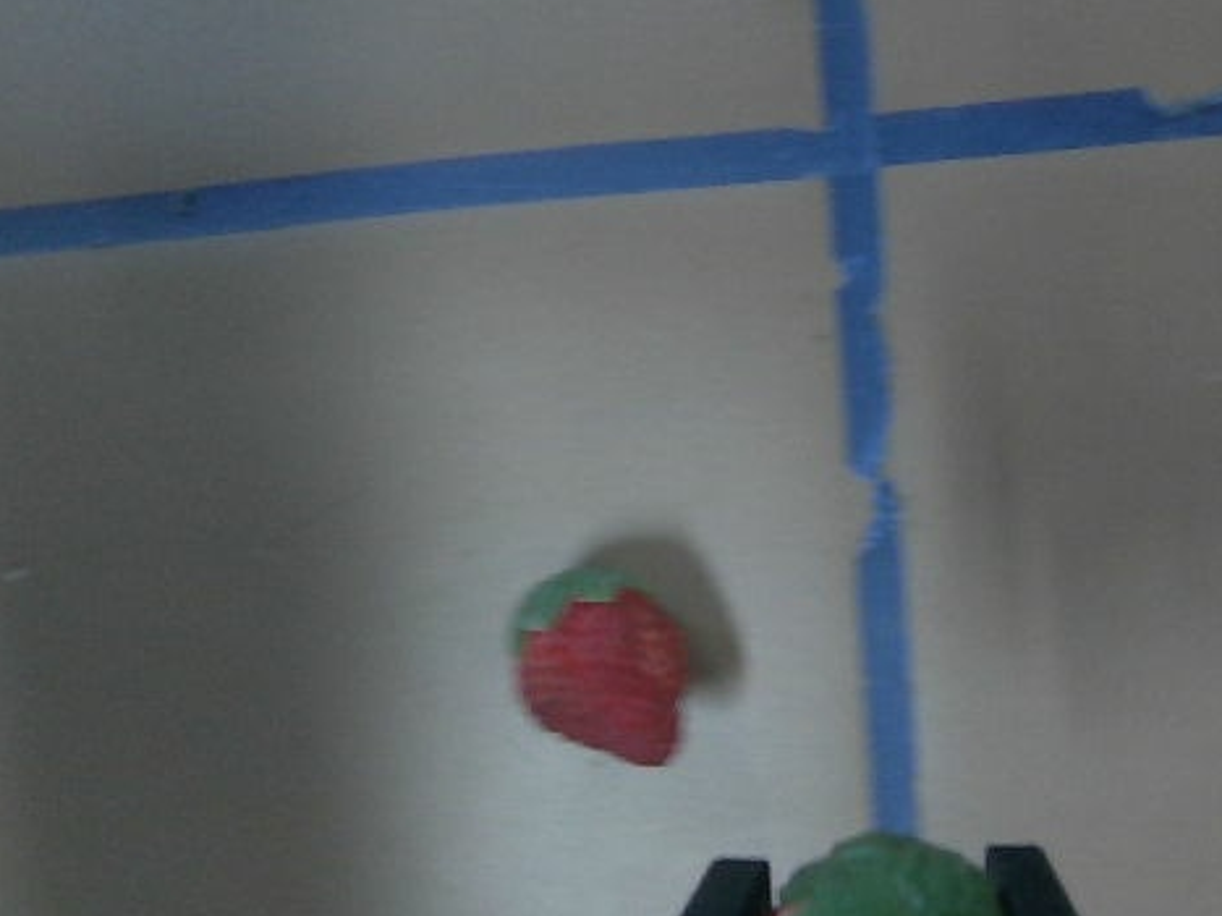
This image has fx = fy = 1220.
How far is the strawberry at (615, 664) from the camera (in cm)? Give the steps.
Physical size ≈ 3.2 cm
Endpoints: (514, 628), (681, 689)
Size in the image = √((681 - 514)² + (689 - 628)²) = 178 px
Distance from the camera = focal length × physical size / size in the image = 1220 × 3.2 / 178 = 21.9 cm
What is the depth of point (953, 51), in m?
0.22
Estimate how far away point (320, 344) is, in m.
0.25
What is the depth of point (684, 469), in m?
0.24
